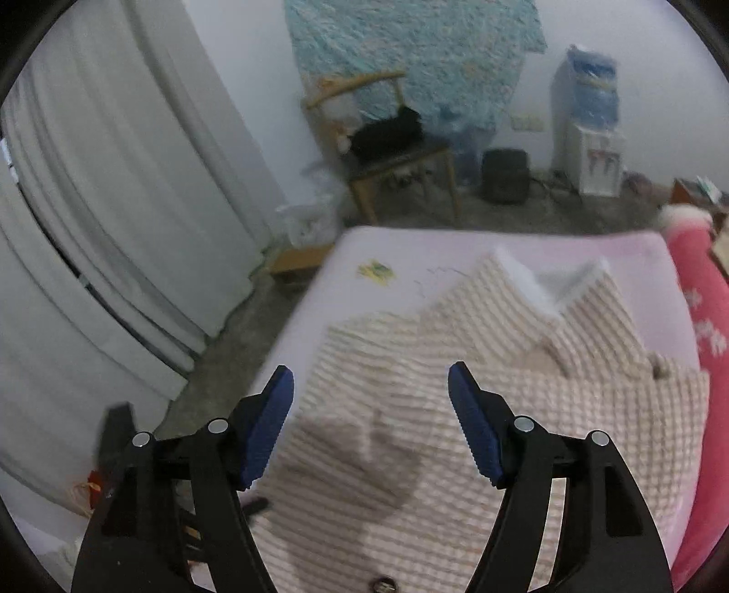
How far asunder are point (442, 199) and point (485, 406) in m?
1.274

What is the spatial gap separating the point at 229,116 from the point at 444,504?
53.79 inches

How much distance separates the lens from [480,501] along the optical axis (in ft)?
0.516

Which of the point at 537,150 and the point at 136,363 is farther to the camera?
the point at 537,150

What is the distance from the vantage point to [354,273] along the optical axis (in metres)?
0.407

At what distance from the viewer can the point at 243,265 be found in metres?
1.277

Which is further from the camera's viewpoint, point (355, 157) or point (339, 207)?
point (339, 207)

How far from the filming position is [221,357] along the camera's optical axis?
3.496ft

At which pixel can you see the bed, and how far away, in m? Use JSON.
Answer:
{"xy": [387, 256], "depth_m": 0.411}

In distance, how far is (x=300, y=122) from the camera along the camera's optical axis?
1.222 m

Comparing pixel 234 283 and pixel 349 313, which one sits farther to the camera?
pixel 234 283

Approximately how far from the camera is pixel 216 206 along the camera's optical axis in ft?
3.543

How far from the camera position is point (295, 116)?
1.185 metres

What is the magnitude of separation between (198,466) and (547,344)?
0.909 ft

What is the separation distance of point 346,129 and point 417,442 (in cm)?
126.4

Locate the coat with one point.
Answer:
(501,388)

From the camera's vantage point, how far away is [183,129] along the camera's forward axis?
2.903 ft

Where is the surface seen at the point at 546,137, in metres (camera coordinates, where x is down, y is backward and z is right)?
(-0.787, -0.998, 0.843)

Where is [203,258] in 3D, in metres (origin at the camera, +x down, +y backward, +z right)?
(-0.180, -1.059, -0.739)
